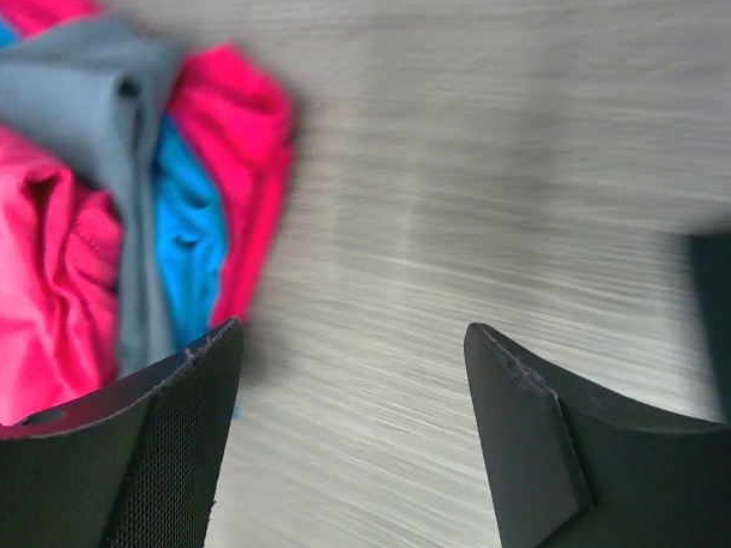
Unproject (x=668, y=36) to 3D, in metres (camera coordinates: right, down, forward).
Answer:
(0.093, -0.073, 0.143)

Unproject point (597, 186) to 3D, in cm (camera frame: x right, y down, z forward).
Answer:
(8.1, -3.0, 16.2)

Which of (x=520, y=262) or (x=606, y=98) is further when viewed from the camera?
(x=520, y=262)

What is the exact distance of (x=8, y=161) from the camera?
0.606 feet

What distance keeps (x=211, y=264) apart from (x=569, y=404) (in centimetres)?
17.3

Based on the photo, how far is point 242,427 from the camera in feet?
0.93

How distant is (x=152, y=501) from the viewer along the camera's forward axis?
0.08 metres

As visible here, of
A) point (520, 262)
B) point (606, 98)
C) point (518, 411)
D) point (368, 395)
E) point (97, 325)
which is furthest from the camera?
point (368, 395)

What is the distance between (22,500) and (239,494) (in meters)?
0.28

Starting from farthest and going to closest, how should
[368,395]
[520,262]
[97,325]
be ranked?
[368,395] > [97,325] > [520,262]

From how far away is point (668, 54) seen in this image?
0.14 m

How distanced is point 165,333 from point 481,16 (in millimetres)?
189

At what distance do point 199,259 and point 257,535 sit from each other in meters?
0.20

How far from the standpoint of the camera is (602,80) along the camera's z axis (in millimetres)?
154

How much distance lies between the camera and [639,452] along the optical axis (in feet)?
0.19

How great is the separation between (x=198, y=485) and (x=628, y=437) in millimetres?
90

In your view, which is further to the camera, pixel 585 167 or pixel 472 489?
pixel 472 489

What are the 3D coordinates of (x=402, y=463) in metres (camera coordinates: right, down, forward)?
(0.018, 0.094, 0.234)

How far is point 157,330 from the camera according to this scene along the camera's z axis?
21.9cm

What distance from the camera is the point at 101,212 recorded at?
19.4 centimetres

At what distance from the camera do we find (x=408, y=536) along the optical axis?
244 mm

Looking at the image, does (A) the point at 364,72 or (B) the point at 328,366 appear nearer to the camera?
(A) the point at 364,72

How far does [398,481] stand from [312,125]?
0.18 m
